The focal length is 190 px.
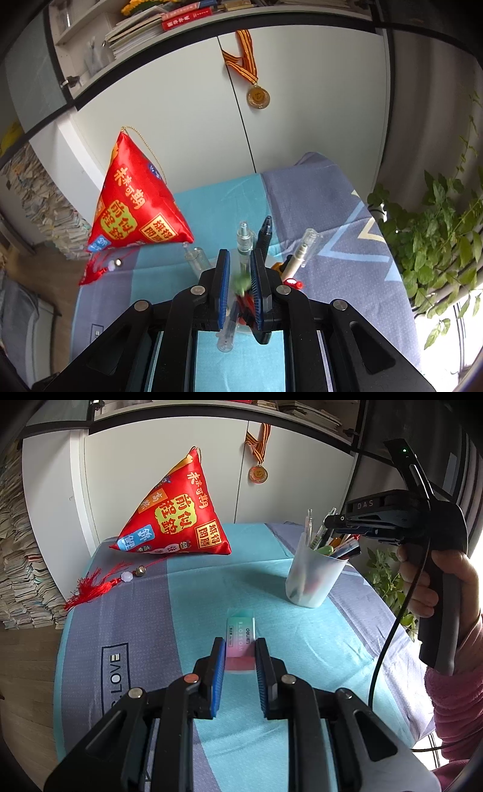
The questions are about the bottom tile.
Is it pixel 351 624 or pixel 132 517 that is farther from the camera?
pixel 351 624

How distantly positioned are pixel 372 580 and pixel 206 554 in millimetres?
528

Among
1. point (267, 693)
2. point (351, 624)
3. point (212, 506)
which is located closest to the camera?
point (267, 693)

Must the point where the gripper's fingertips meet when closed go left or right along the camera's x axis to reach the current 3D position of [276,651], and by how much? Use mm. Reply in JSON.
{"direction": "right", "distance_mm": 42}

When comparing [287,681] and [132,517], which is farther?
[132,517]

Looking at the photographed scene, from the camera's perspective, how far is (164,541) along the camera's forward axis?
0.857 ft

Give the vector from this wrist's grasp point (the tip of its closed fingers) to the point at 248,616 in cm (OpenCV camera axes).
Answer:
(0.5, -2.1, 0.2)

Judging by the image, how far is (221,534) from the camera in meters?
0.32

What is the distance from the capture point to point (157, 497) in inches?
9.06

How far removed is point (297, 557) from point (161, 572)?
0.705 ft

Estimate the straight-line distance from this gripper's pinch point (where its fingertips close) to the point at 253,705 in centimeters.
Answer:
8.5

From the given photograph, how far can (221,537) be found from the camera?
1.039 feet

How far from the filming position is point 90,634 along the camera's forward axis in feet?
0.60

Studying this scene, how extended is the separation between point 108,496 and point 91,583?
1.255 feet

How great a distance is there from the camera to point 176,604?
0.804 ft

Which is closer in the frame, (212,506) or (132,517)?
(132,517)

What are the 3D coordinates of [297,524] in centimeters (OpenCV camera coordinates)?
(17.0, -22.2, 52.2)

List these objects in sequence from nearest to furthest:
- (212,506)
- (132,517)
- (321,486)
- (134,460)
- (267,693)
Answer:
(267,693) < (132,517) < (212,506) < (134,460) < (321,486)

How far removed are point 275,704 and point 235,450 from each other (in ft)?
2.11

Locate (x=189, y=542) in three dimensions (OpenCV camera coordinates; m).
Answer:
(-0.087, -0.090, 0.288)

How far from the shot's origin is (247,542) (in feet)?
1.26

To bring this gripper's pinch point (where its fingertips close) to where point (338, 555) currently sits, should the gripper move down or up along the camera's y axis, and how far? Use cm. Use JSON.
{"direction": "up", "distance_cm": 8.6}

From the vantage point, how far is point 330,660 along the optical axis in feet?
0.69

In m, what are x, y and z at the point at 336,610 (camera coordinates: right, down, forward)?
(0.155, 0.023, 0.279)

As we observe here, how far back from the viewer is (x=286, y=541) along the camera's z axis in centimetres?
41.4

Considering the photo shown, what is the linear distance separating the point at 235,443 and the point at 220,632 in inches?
22.45

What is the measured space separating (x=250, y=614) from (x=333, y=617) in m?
0.19
